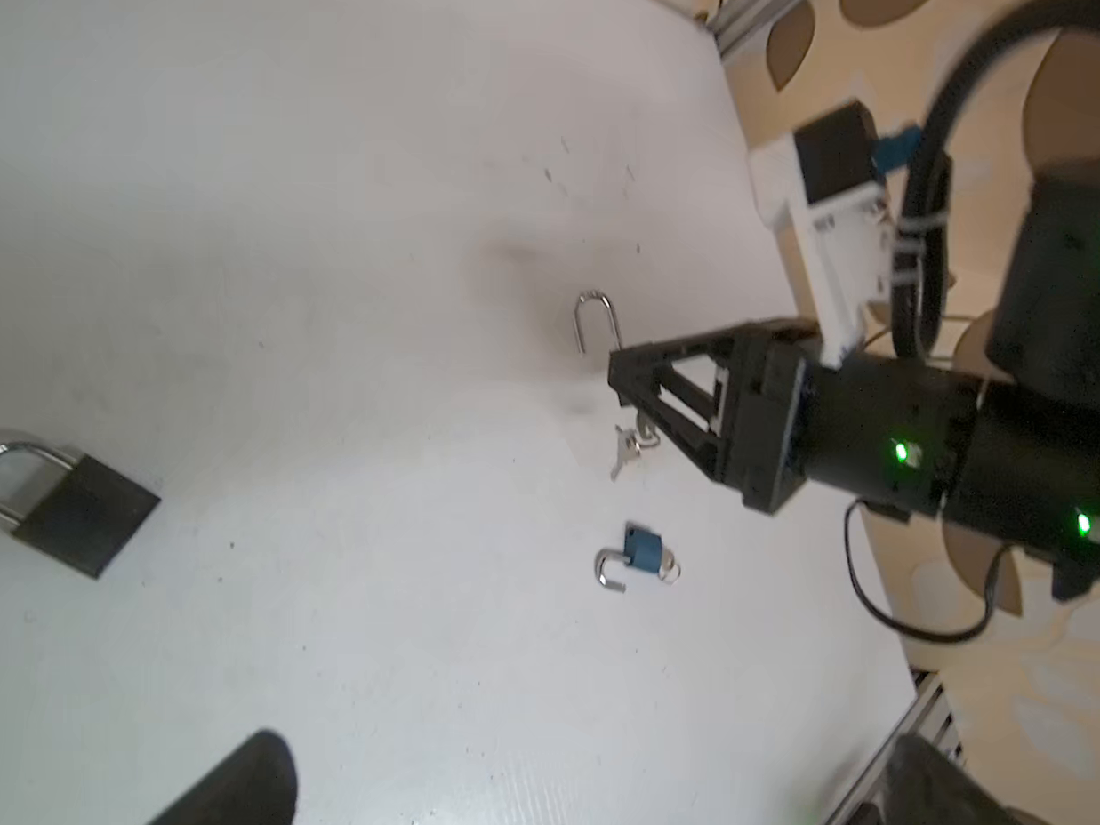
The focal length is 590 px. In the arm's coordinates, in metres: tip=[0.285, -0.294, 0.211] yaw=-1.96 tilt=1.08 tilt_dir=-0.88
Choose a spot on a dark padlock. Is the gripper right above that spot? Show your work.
Dark padlock: pixel (80, 525)
Spot straight below the gripper: (242, 741)
Offset right in the image ≈ -0.067 m
Offset up in the image ≈ 0.064 m
Image right, in the arm's axes = (cos(yaw), sin(yaw)) = (cos(-1.96), sin(-1.96)) = (-0.379, -0.925)
Image up, in the arm's axes = (-sin(yaw), cos(yaw)) = (0.925, -0.379)
Move = offset right × image right + offset up × image up = -0.067 × (-0.379, -0.925) + 0.064 × (0.925, -0.379) = (0.085, 0.038) m
New position = tip + move = (0.285, -0.294) + (0.085, 0.038) = (0.370, -0.256) m
Length of the move = √(0.085² + 0.038²) = 0.093 m
Lined up (within 0.02 m)? 0.093 ≥ 0.02, so no
